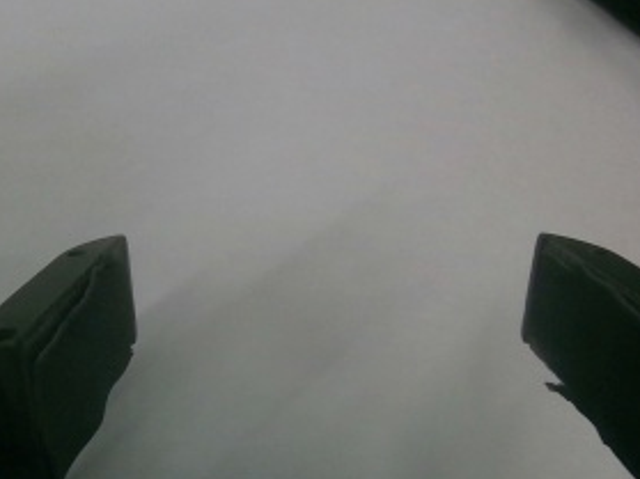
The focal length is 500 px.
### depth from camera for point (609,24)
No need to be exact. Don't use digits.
Twenty-four centimetres.

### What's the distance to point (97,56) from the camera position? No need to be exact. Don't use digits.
Fifteen centimetres.

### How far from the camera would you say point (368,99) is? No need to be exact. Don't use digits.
Seventeen centimetres.

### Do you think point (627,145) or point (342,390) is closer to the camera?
Point (342,390).

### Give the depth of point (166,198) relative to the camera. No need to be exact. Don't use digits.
Fourteen centimetres.

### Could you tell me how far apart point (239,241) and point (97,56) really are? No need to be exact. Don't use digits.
Seven centimetres.

